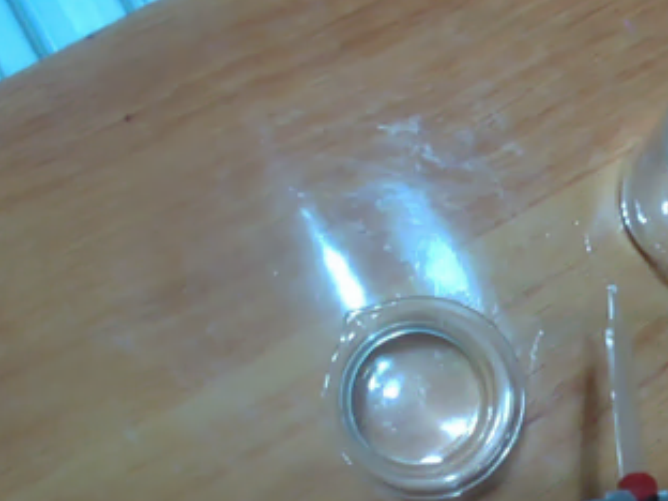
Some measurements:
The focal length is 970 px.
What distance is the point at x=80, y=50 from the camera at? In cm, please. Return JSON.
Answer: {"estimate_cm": 46.3}
